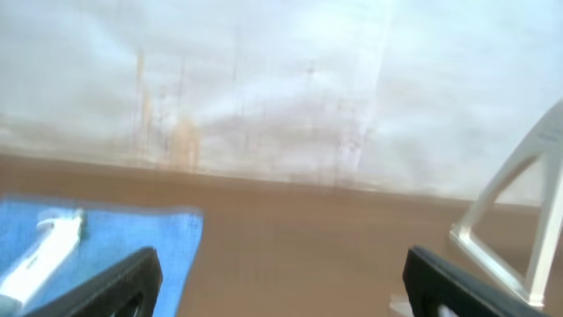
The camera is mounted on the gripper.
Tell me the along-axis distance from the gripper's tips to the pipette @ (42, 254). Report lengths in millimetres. 154 mm
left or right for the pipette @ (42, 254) left
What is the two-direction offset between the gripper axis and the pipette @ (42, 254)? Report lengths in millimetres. left 280 mm, down 169 mm
